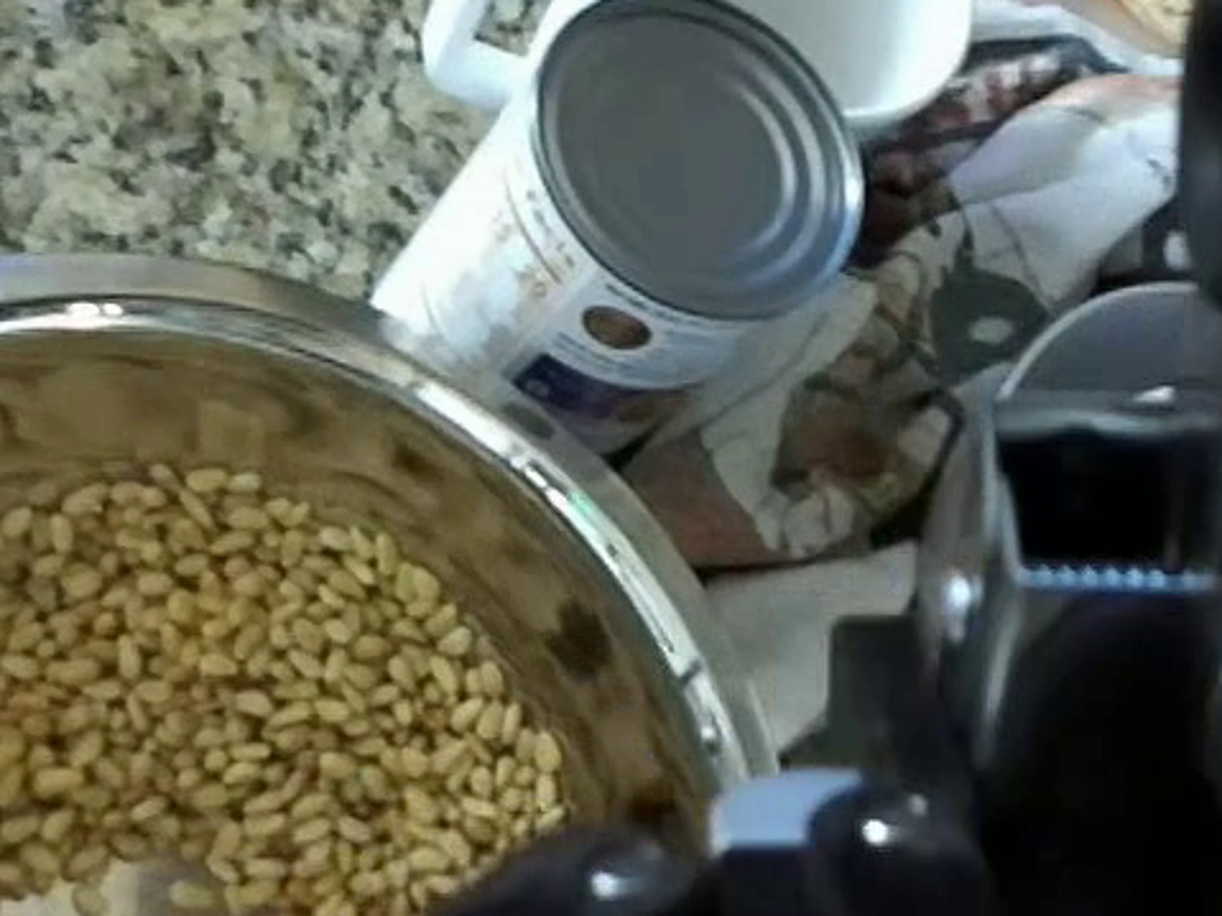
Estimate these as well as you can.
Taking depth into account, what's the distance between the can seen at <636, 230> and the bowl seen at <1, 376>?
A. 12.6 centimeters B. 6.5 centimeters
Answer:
A
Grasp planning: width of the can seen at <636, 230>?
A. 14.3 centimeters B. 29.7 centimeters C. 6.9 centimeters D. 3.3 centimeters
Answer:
C
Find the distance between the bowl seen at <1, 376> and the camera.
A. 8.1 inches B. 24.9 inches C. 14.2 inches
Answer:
C
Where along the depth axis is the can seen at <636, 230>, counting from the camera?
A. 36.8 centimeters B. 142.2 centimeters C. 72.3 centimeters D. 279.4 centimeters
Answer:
A
